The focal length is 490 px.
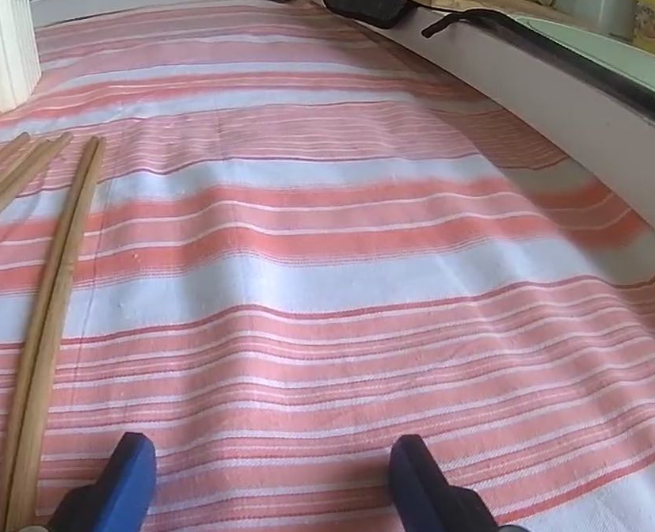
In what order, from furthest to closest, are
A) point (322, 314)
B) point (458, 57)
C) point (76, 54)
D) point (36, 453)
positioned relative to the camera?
point (76, 54) → point (458, 57) → point (322, 314) → point (36, 453)

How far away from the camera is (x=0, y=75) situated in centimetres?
29.4

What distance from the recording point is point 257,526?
101 mm

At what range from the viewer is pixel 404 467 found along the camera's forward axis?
0.103m

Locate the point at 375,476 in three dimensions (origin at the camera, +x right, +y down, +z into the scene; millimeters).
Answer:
(14, 54, 117)

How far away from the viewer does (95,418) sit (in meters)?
0.122

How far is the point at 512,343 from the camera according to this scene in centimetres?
15.8

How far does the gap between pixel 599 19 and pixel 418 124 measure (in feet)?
2.036

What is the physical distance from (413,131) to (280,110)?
8.5 centimetres

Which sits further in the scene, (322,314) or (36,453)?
(322,314)

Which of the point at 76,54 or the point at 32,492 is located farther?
the point at 76,54

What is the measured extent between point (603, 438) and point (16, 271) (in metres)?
0.222

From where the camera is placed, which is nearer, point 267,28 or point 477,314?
point 477,314

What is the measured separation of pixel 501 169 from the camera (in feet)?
0.875

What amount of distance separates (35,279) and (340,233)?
126 millimetres

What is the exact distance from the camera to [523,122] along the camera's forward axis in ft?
1.075

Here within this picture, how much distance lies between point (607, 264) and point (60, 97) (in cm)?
38.6

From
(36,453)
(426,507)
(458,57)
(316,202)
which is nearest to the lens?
(426,507)

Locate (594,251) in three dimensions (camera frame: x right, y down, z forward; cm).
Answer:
(13.4, -1.0, 21.7)

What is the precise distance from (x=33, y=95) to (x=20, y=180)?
0.572ft

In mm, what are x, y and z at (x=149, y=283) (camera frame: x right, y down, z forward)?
(-64, 6, 169)

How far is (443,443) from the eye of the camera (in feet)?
0.416

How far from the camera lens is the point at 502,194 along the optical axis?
0.235 meters
